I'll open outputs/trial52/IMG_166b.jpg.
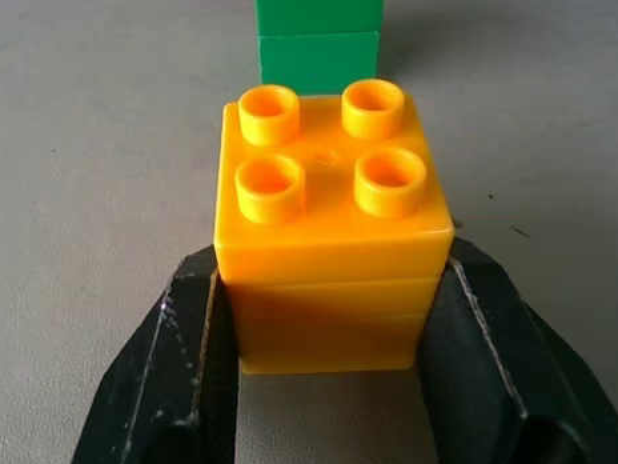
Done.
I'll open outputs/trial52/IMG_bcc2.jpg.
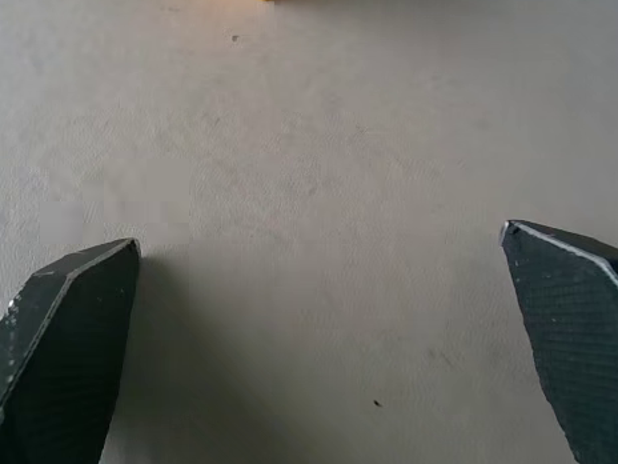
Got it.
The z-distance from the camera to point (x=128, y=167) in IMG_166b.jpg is thirteen centimetres.
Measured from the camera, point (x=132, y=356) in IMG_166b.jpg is seven centimetres away.
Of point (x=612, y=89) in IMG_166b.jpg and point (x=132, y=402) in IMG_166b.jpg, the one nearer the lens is point (x=132, y=402) in IMG_166b.jpg.
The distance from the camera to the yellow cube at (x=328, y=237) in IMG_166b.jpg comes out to seven centimetres.
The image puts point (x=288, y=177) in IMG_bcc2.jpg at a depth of twelve centimetres.
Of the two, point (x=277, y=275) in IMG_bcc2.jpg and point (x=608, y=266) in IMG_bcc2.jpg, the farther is point (x=277, y=275) in IMG_bcc2.jpg.
